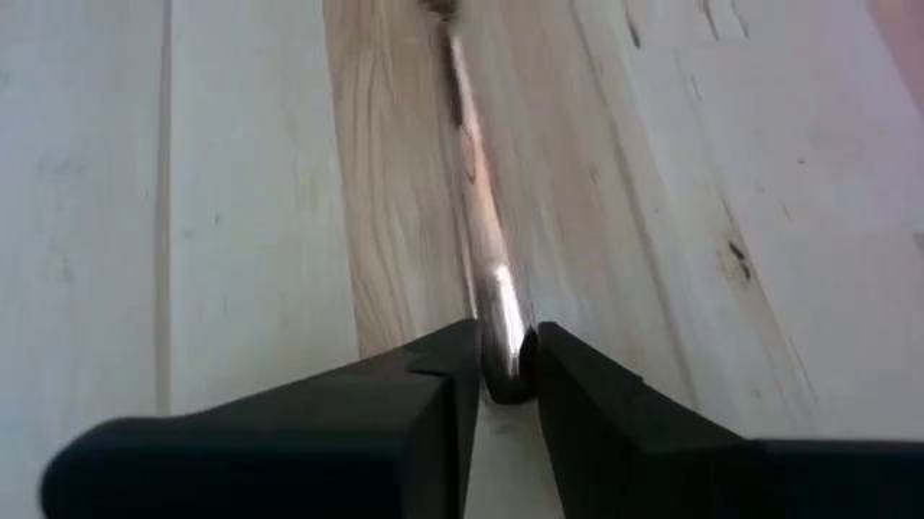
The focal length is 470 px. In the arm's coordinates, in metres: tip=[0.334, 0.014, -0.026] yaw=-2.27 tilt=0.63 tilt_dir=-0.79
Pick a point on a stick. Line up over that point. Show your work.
Stick: at (477, 216)
Going straight down, the gripper lands at: (507, 341)
Offset right in the image ≈ -0.008 m
Offset up in the image ≈ 0.027 m
Image right, in the arm's axes = (cos(yaw), sin(yaw)) = (cos(-2.27), sin(-2.27)) = (-0.644, -0.765)
Image up, in the arm's axes = (-sin(yaw), cos(yaw)) = (0.765, -0.644)
Move = offset right × image right + offset up × image up = -0.008 × (-0.644, -0.765) + 0.027 × (0.765, -0.644) = (0.026, -0.011) m
Goal = tip + move = (0.334, 0.014) + (0.026, -0.011) = (0.360, 0.003) m
Distance to move = √(0.026² + (-0.011)²) = 0.028 m
Already lined up (within 0.02 m)? 0.028 ≥ 0.02, so no
